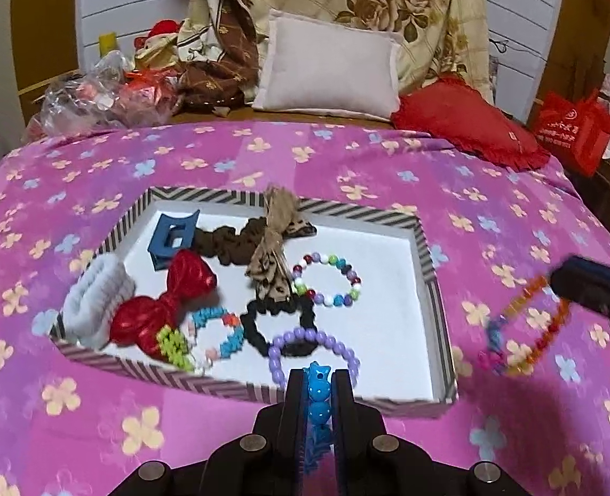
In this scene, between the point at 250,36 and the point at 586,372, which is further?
the point at 250,36

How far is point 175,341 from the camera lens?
0.23 metres

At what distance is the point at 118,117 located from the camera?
721mm

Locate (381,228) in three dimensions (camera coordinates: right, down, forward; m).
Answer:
(0.089, -0.024, 0.380)

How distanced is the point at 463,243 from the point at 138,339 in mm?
392

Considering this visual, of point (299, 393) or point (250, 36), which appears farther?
point (250, 36)

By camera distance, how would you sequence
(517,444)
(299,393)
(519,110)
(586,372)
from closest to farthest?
(299,393) → (517,444) → (586,372) → (519,110)

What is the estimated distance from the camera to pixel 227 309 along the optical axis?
286 mm

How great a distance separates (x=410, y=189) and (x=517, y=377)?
12.81 inches

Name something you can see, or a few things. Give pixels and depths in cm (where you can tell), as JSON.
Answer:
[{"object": "red cushion", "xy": [468, 121], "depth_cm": 70.3}, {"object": "multicoloured bracelet", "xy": [329, 281]}, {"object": "blue bead bracelet", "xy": [318, 396]}, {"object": "pink flowered bedspread", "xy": [54, 417], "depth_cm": 18.8}, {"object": "white pillow", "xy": [329, 70], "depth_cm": 83.2}, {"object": "striped tray", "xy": [444, 359], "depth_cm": 23.4}]

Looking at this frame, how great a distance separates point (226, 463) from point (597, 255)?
0.68m

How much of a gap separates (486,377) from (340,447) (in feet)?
0.80

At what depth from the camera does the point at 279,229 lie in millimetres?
329

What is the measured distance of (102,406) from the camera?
8.11 inches

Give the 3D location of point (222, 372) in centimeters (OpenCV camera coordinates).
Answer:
(-6.6, 9.7, 24.1)

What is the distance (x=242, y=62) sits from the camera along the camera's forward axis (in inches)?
32.00

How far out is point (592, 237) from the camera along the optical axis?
484 millimetres

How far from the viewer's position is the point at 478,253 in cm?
38.7
